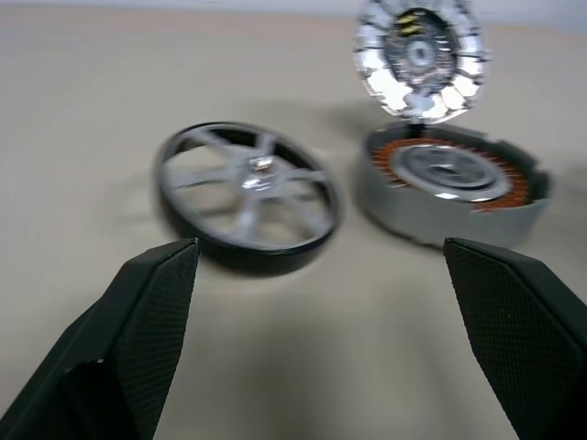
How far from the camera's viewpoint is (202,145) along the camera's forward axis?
0.165m

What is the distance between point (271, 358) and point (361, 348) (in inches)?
1.24

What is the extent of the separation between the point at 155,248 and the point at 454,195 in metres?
0.132

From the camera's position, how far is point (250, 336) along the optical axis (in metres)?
0.122

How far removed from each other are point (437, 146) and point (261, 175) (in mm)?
109

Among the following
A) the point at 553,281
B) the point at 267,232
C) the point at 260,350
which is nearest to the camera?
the point at 553,281

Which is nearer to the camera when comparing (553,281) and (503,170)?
(553,281)

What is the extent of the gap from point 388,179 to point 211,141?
0.082 metres

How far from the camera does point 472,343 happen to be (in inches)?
3.42

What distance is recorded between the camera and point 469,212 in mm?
151

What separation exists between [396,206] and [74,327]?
0.135 meters

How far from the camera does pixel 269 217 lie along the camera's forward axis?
18.1 centimetres

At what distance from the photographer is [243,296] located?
0.461ft

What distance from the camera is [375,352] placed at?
4.73 inches

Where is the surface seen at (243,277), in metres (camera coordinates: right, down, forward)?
(-0.021, 0.022, 0.149)

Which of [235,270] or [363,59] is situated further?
[363,59]

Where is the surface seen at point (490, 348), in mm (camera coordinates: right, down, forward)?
(44, 28, 79)

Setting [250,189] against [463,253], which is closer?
[463,253]

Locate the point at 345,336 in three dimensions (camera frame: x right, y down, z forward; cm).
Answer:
(1.8, 4.0, 12.7)

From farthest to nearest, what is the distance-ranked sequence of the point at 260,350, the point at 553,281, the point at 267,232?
the point at 267,232, the point at 260,350, the point at 553,281

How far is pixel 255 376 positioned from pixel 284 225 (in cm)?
8.4

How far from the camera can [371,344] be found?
0.123 metres

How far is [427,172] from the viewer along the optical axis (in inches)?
7.01
